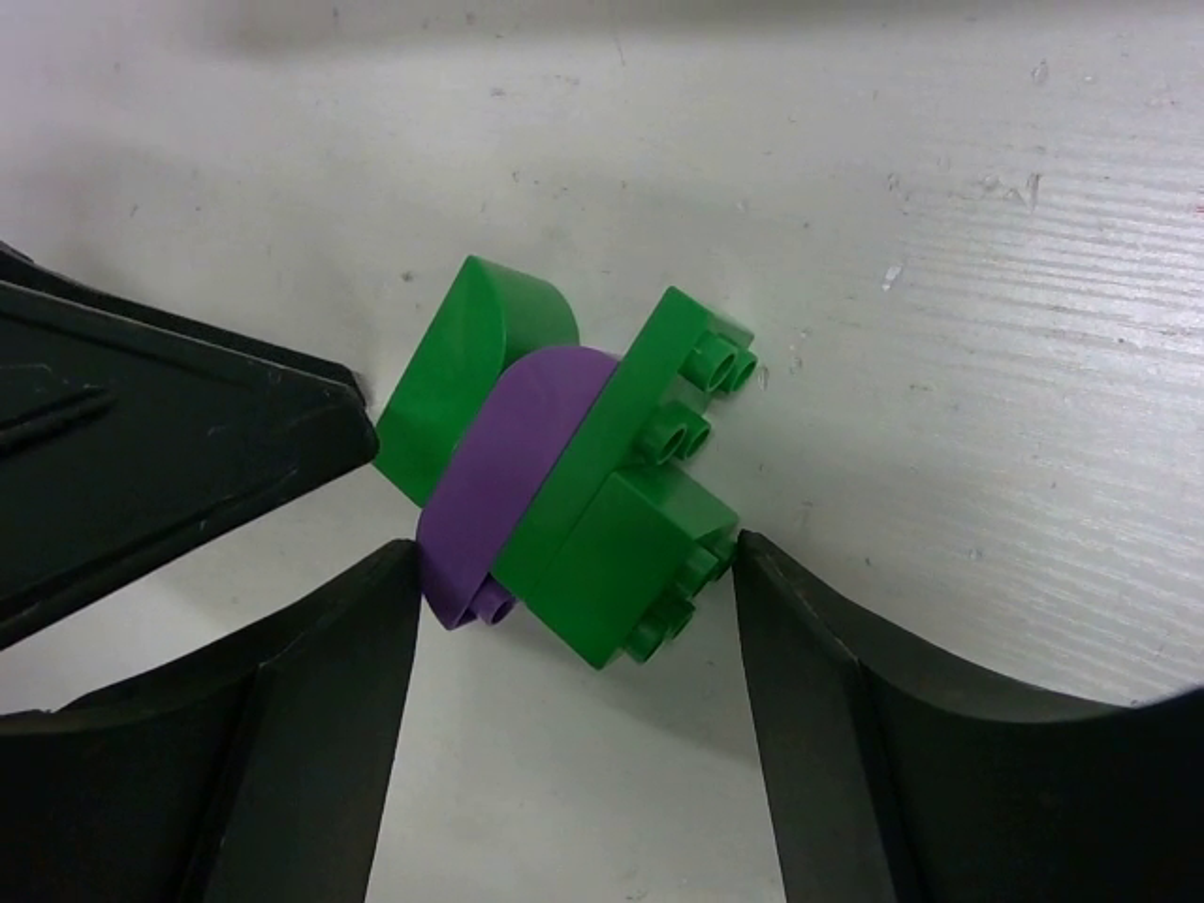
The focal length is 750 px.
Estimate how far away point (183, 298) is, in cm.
21.9
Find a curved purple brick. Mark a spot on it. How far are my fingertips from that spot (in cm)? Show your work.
Where the fingertips would meet: at (579, 553), depth ≈ 14.9 cm
Curved purple brick: at (540, 399), depth ≈ 13.5 cm
Forward = object depth - fingertip depth = 13.5 - 14.9 = -1.4 cm
Right of the fingertips ≈ -0.6 cm
Down from the fingertips ≈ -3.0 cm
Total distance = sqrt(forward^2 + right^2 + down^2) = sqrt((-1.4)^2 + (-0.6)^2 + (-3.0)^2) = 3.4 cm
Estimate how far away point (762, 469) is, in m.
0.151
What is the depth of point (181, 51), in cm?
21.6
